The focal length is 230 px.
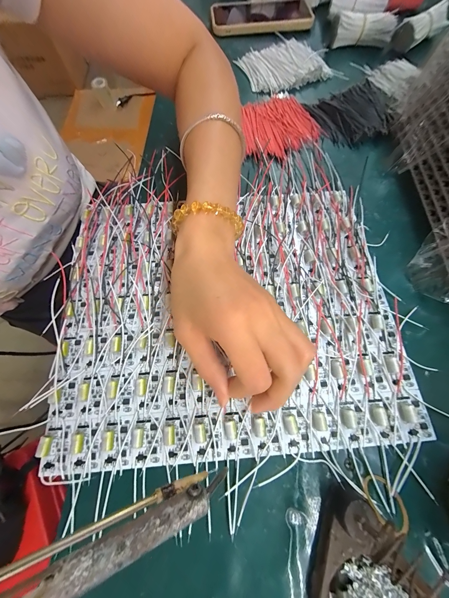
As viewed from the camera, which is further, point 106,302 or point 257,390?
point 106,302

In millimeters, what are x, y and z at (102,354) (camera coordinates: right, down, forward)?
(-104, 47, 194)

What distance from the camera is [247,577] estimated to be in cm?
14.6

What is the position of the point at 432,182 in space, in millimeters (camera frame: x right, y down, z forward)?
(225, -126, 246)

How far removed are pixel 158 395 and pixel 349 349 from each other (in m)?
0.163

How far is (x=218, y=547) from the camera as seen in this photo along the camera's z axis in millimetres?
150

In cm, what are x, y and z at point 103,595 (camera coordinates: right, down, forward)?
(-7.5, 18.3, 14.0)

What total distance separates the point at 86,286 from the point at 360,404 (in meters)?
0.259

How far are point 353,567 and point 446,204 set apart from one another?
312 millimetres

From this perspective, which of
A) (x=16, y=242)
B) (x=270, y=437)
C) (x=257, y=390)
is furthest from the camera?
(x=16, y=242)

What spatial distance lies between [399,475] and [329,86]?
18.62 inches

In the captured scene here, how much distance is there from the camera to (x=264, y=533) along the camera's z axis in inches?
6.04

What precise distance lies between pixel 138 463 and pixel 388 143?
407mm

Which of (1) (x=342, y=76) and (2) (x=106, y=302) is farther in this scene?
(1) (x=342, y=76)

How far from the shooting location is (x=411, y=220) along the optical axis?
24.2cm

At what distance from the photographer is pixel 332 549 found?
0.142 metres

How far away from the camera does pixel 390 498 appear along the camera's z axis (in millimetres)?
156

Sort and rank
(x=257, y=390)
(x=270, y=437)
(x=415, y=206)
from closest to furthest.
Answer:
(x=257, y=390)
(x=270, y=437)
(x=415, y=206)

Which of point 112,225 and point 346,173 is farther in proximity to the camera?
point 346,173

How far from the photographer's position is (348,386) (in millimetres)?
182

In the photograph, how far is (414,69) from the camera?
0.322 m

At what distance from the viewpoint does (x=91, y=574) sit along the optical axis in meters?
0.085

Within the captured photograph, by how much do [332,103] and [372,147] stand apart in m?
0.092
